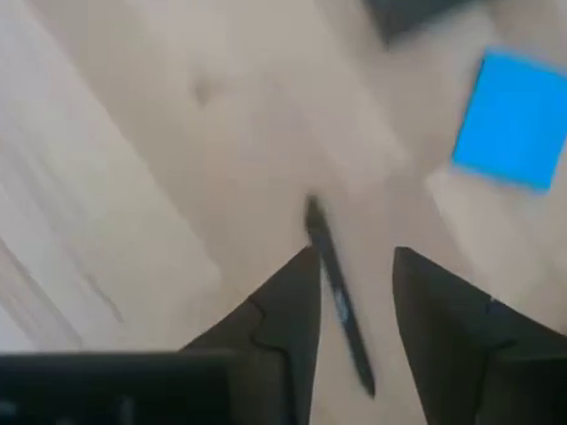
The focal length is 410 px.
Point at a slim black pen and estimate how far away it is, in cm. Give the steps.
Position in the image: (341, 296)
Opposite edges: (308, 200), (373, 395)
Span in the image = sqrt((373 - 308)^2 + (395 - 200)^2) = 206 px
Physical span: about 14.3 cm
Distance from the camera = focal length * physical span / span in the image = 410 * 14.3 / 206 = 28.5 cm
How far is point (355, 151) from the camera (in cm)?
26.5
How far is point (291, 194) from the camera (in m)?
0.262
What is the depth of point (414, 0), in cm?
25.7
